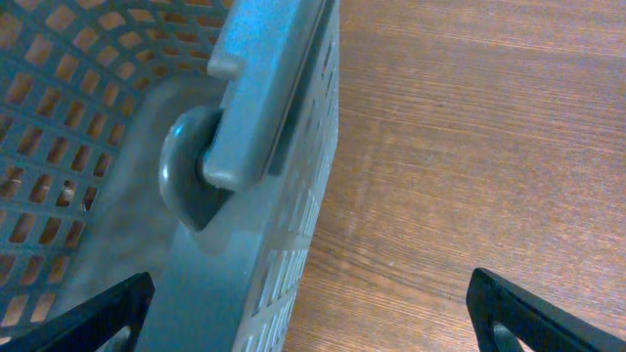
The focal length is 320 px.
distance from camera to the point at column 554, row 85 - 318 millimetres
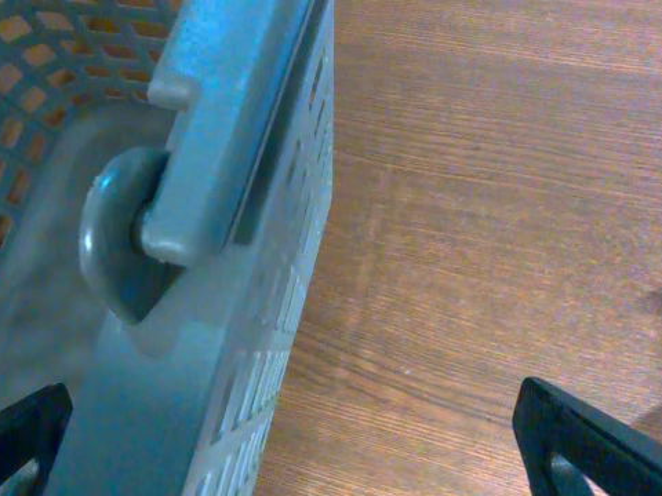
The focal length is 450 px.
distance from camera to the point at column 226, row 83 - 73 millimetres
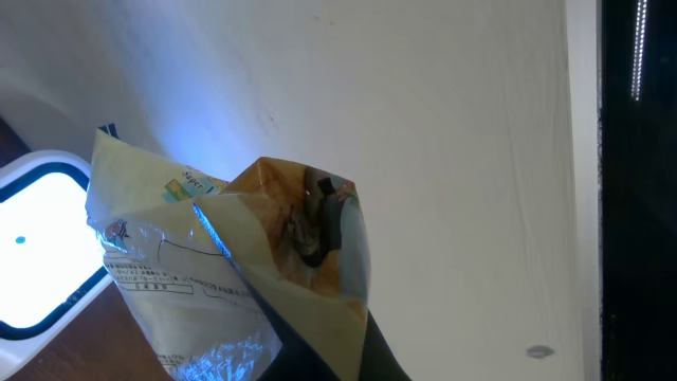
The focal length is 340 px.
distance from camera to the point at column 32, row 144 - 268 millimetres
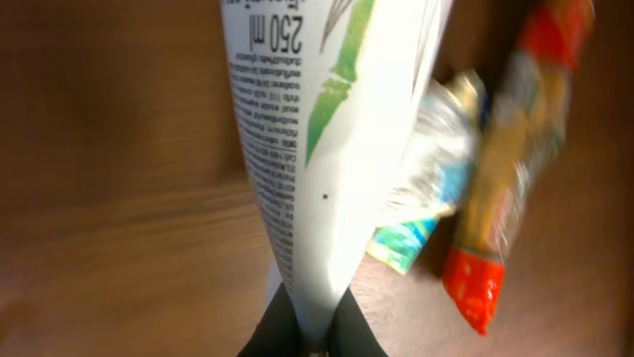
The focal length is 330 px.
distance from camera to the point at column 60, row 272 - 226 millimetres
